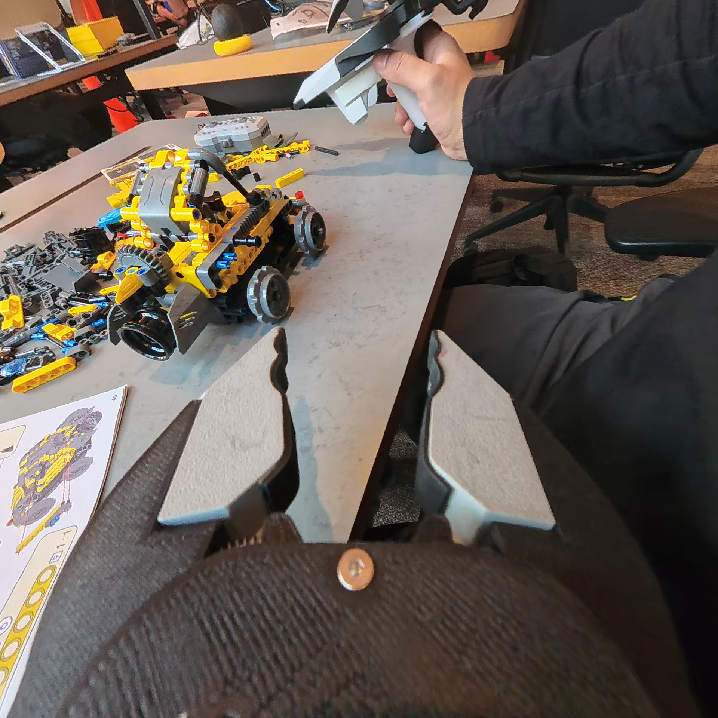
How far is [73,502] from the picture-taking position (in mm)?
159

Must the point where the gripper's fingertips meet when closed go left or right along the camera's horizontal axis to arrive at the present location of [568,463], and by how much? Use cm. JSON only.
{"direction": "right", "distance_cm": 5.0}

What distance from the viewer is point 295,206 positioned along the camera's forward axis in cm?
26.9

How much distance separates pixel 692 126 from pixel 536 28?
81.6cm

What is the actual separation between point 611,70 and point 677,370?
240 millimetres

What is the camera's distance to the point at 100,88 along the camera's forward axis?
1.476 meters

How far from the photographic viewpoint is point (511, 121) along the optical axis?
0.273 m

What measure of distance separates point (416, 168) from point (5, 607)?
1.464 ft

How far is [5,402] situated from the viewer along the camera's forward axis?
0.701 ft

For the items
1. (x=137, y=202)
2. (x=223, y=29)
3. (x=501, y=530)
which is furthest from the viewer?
(x=223, y=29)

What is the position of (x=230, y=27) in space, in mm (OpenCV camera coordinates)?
(-221, -572, 519)

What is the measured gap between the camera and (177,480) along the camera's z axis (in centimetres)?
6.8

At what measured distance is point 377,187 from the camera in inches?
13.02

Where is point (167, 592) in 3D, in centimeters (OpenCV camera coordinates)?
(-3.0, 3.7, 4.7)

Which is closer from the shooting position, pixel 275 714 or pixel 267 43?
pixel 275 714

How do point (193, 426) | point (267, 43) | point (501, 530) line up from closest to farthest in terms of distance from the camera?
point (501, 530) < point (193, 426) < point (267, 43)

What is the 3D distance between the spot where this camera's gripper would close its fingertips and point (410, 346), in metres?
0.053

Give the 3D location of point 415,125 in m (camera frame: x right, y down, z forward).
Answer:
(0.065, -0.269, 0.346)

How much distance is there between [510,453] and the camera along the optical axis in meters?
0.074

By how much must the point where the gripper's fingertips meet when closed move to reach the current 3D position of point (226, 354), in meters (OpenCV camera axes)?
(-0.093, 0.012, 0.059)

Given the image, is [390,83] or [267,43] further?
[267,43]

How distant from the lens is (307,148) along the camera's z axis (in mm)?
424

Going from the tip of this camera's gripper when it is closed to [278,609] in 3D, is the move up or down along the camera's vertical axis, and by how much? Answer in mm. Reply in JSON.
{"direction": "down", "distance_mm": 53}

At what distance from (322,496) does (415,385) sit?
0.305 feet

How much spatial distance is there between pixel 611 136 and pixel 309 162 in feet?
1.066

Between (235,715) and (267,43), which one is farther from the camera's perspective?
(267,43)

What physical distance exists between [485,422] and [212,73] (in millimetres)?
805
